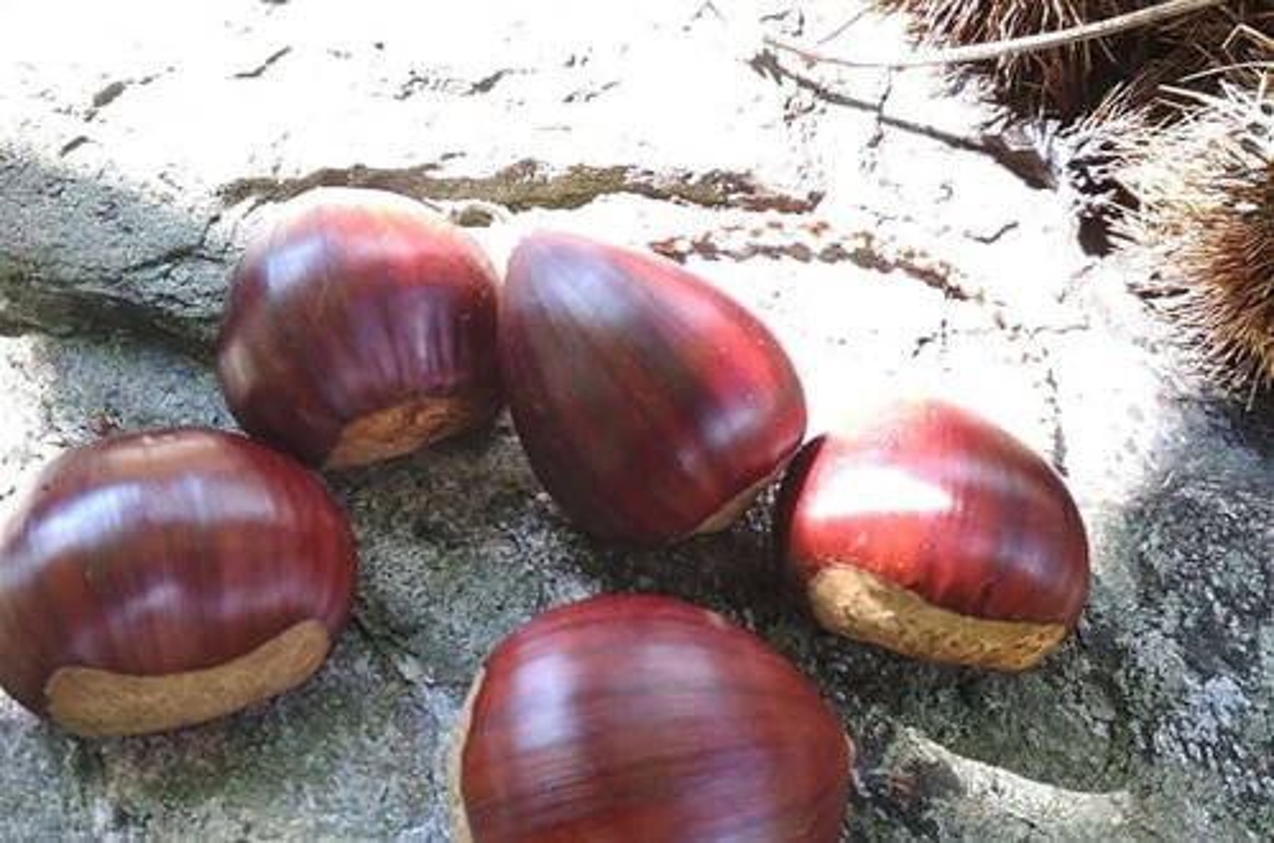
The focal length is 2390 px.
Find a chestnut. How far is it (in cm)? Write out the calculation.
Position in the image: (935, 537)
Endpoints: (787, 473), (1083, 601)
Size in pixels = √((1083 - 787)² + (601 - 473)²) = 322 px
Actual size ≈ 3.0 cm
Depth = focal length · actual size / size in pixels = 2390 · 3.0 / 322 = 22.3 cm
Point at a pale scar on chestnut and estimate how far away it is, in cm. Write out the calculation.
Position in the image: (182, 688)
Endpoints: (52, 716), (325, 657)
Size in pixels = √((325 - 52)² + (716 - 657)²) = 279 px
Actual size ≈ 2.5 cm
Depth = focal length · actual size / size in pixels = 2390 · 2.5 / 279 = 21.4 cm
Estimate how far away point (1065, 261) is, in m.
0.28
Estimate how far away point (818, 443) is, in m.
0.23
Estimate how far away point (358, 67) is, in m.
0.28
